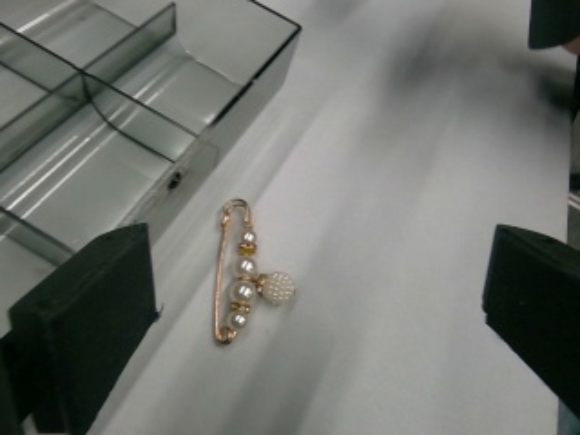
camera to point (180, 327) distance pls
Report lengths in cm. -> 13.8 cm.
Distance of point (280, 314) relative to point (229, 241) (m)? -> 0.034 m.
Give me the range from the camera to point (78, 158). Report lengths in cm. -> 15.9 cm.
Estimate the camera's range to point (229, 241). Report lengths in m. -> 0.156 m.
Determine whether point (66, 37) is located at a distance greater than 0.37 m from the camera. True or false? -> False.
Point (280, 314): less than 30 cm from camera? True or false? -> True.
